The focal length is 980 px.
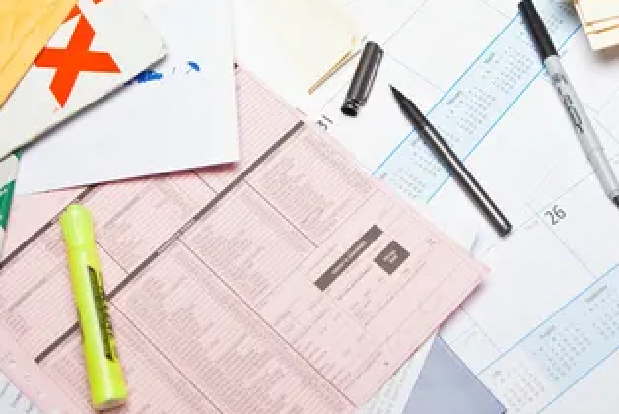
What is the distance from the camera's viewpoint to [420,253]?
2.34ft

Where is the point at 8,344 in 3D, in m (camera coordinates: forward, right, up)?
(0.73, -0.21, -0.10)

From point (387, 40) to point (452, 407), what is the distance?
0.30 m

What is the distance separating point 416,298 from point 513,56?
217mm

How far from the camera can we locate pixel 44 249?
29.6 inches

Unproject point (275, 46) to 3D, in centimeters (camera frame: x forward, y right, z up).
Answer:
(79, -3, 13)

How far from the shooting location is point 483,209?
0.72m

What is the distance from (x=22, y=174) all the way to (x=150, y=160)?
99 millimetres

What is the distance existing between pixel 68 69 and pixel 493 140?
34cm

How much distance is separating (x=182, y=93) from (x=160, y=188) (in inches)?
3.1

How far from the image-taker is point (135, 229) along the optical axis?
0.75 meters

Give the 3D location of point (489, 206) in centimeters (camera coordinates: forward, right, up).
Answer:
(72, 13, 0)

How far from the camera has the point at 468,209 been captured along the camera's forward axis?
0.73 metres

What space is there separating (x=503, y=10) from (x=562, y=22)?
5cm

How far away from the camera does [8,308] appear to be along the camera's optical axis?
0.74 m

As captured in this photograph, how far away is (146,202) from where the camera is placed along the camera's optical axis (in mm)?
754

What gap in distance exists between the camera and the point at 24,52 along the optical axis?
79 cm

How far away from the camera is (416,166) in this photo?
0.75m
